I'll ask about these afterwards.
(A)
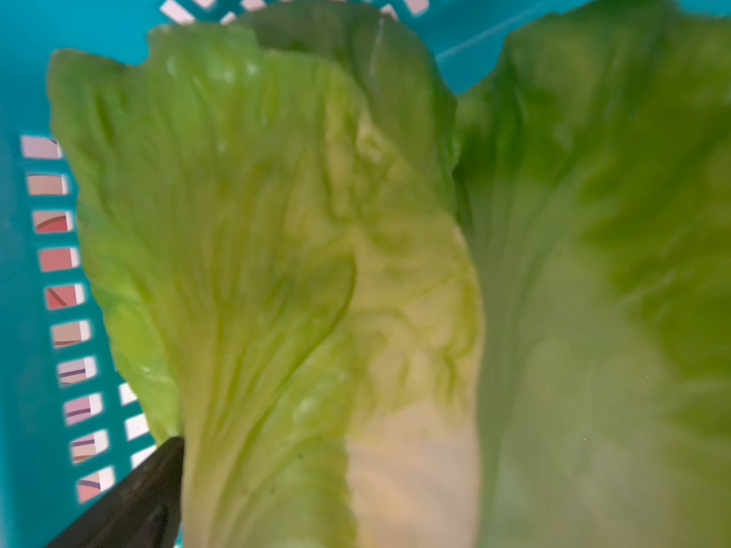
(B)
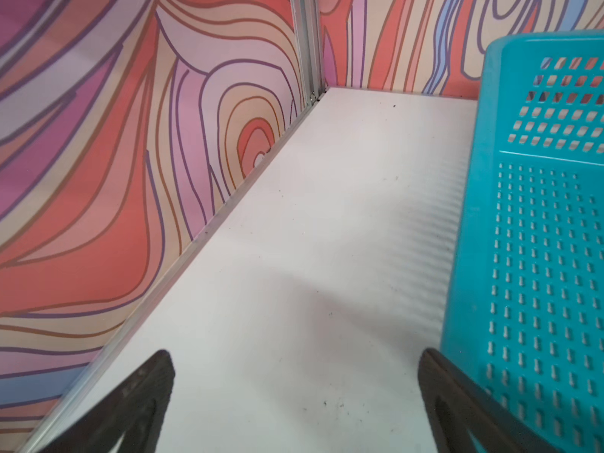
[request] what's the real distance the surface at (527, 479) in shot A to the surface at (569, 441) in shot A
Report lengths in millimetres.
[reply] 13
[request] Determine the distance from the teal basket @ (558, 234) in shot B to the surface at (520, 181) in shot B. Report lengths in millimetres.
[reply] 65
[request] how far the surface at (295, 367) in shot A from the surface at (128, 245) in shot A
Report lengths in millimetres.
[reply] 48
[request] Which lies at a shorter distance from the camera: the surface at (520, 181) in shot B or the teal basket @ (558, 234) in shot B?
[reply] teal basket @ (558, 234) in shot B
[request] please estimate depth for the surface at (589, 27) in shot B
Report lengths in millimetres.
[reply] 306
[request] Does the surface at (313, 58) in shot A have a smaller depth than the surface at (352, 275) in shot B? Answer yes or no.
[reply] yes
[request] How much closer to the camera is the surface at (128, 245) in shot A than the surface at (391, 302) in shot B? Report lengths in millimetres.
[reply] 140
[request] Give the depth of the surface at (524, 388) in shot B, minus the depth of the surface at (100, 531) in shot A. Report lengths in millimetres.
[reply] 110
